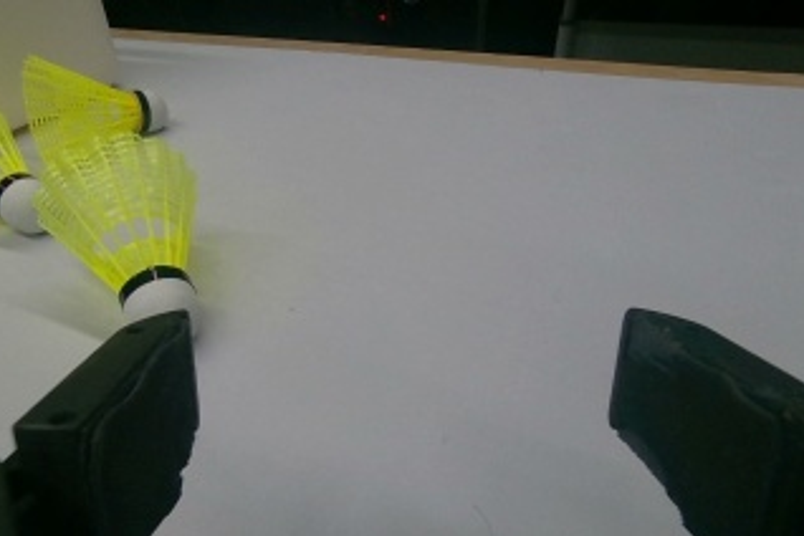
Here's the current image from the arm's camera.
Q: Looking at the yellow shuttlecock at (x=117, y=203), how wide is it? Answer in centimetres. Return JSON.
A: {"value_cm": 5.2}
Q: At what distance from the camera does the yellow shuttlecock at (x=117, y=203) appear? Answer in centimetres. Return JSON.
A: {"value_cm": 20.4}
